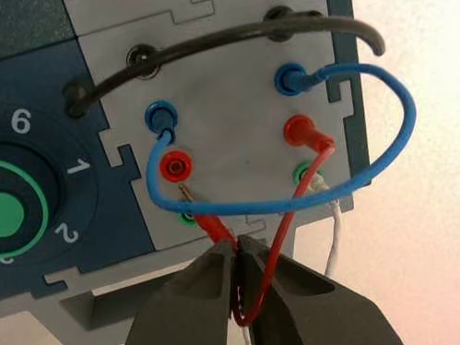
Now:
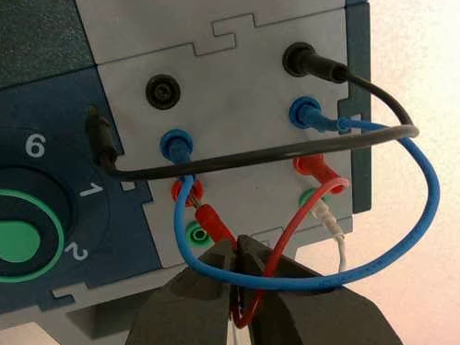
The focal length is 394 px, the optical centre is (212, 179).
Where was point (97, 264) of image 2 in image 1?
[88, 246]
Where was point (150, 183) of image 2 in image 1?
[137, 158]
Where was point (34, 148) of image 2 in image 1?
[20, 124]
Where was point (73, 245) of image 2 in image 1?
[63, 226]
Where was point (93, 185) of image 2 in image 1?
[80, 162]
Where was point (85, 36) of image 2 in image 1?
[64, 8]
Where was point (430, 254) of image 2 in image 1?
[450, 250]
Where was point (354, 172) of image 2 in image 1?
[348, 139]
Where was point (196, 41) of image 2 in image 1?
[174, 9]
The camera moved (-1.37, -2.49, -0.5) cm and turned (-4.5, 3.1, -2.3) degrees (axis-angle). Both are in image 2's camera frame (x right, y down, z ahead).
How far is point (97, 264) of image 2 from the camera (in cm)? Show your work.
Same point in image 1: (88, 246)
Lens distortion: small
Without the rotation = (88, 246) rotated by (4.5, -3.1, 2.3) degrees = (63, 210)
Parallax in y = 210 - 264 = -54 px
Pixels from centre = 210 - 179 = 31 px
Depth = (focal length · move down - pixels from centre · move ahead) / parallax = (394 · (-2.49) - 31 · (-0.5)) / (-54) = (-981.06 - (-15.5)) / (-54) = -965.56 / (-54) = 17.9 cm
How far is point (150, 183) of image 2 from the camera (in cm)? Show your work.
Same point in image 1: (137, 158)
Lens distortion: small
Without the rotation = (137, 158) rotated by (4.5, -3.1, 2.3) degrees = (116, 123)
Parallax in y = 123 - 183 = -60 px
Pixels from centre = 123 - 179 = -56 px
Depth = (focal length · move down - pixels from centre · move ahead) / parallax = (394 · (-2.49) - (-56) · (-0.5)) / (-60) = (-981.06 - 28) / (-60) = -1009.06 / (-60) = 16.8 cm
